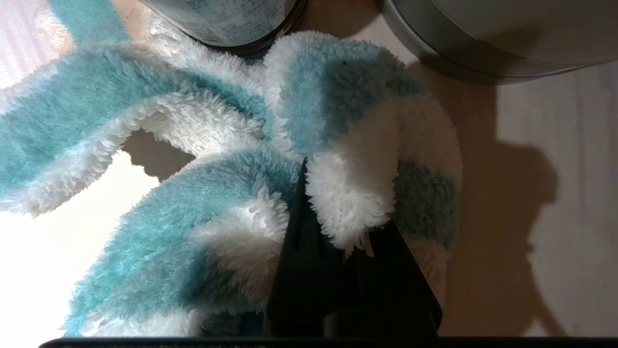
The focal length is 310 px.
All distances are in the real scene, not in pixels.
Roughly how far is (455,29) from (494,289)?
0.501 ft

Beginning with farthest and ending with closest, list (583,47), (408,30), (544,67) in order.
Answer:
(408,30) → (544,67) → (583,47)

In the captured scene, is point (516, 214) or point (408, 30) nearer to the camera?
point (408, 30)

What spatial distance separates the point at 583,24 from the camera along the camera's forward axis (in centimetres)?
9.3

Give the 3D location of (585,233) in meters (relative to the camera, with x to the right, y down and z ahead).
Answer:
(0.163, 0.034, 0.181)

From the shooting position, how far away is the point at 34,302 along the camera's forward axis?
19.5cm

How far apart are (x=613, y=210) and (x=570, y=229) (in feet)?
0.085

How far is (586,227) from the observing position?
0.180 m

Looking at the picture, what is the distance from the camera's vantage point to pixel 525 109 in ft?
0.557

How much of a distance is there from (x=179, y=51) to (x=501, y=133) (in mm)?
171

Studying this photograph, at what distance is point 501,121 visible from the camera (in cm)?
17.1

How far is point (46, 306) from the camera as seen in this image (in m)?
0.196

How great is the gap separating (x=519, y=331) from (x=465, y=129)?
13.0 centimetres

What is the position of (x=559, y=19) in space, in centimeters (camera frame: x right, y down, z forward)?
(7.7, -4.8, 9.4)

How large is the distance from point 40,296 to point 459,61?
278 mm

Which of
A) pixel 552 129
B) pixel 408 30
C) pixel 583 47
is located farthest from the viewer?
pixel 552 129

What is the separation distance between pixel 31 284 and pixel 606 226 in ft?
1.151

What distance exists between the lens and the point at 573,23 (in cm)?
9.4

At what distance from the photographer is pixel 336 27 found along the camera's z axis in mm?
168

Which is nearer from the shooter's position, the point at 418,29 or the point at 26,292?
the point at 418,29

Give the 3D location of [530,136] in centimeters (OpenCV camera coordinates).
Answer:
(12.5, -2.2, 17.3)

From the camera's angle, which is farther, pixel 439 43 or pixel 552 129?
pixel 552 129

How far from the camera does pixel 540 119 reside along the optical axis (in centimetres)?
17.1
